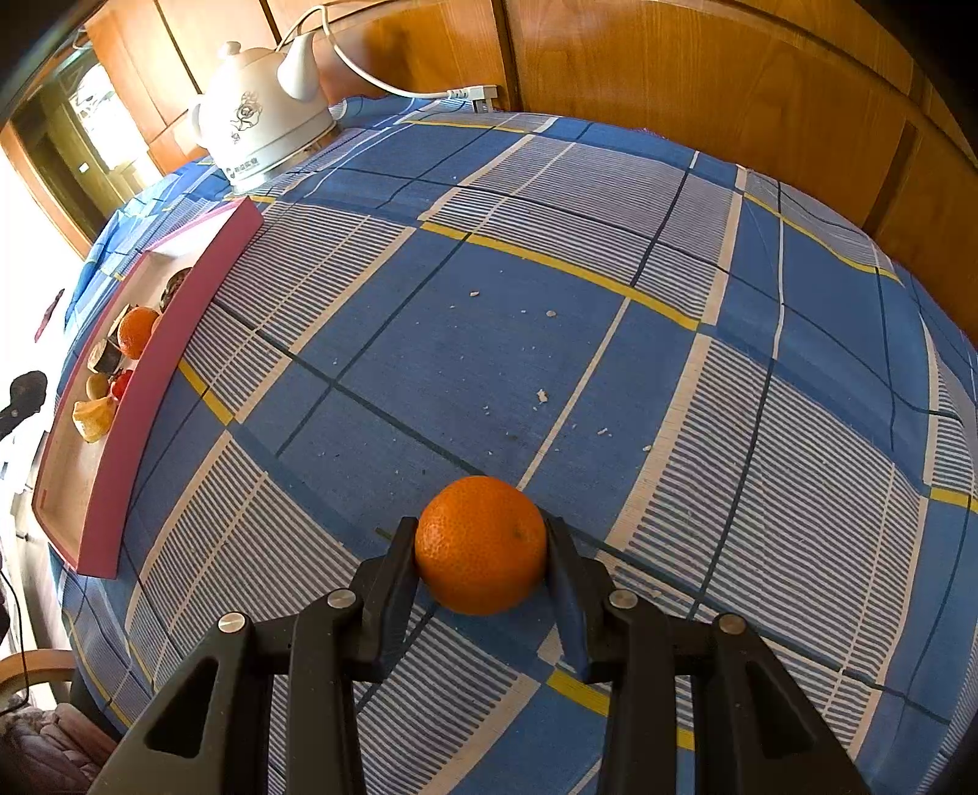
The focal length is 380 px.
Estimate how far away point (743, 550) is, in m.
0.11
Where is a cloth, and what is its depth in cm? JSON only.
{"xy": [752, 432], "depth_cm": 12.6}
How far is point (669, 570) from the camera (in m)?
0.11
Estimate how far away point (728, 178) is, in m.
0.19
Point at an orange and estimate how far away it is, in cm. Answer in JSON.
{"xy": [480, 539], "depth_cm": 9.6}
